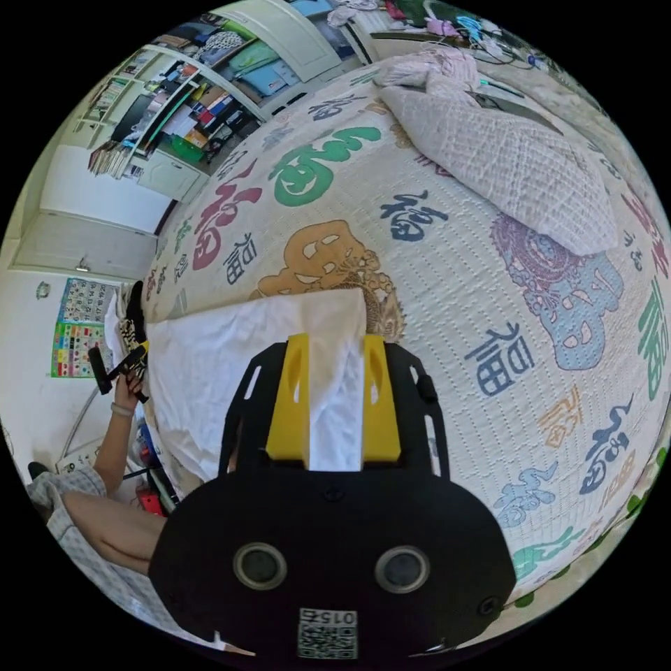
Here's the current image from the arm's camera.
I'd like the distance from the camera to the point at x=294, y=447. A rough figure will do.
About 0.06 meters.
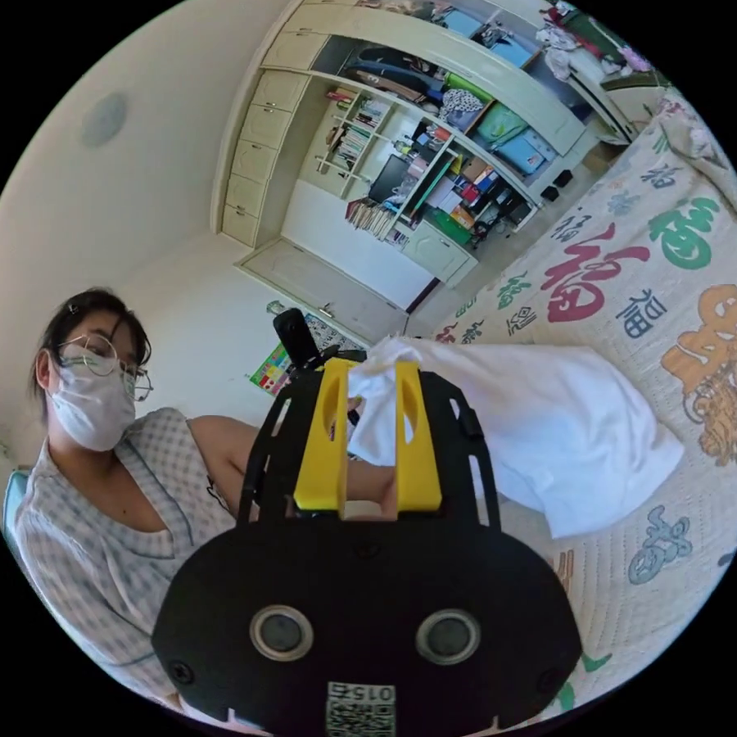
I'd like the distance from the camera to the point at x=336, y=279. A rough figure will do.
About 2.84 meters.
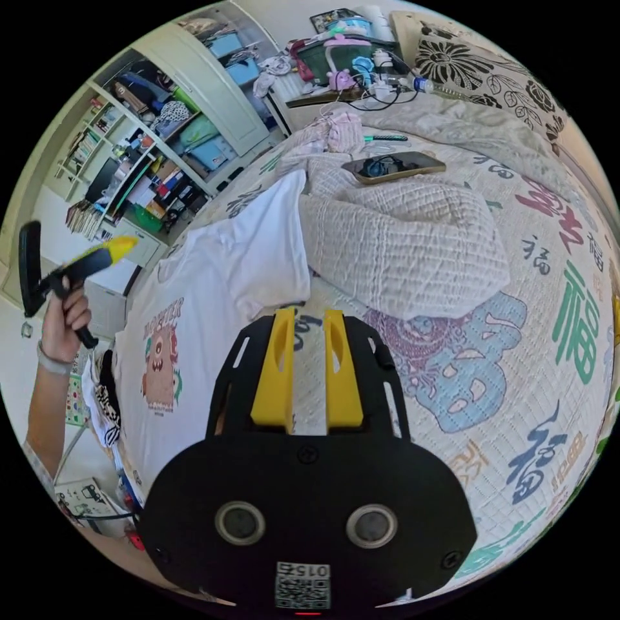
I'd like the distance from the camera to the point at x=449, y=219. A rough figure will do.
About 0.12 meters.
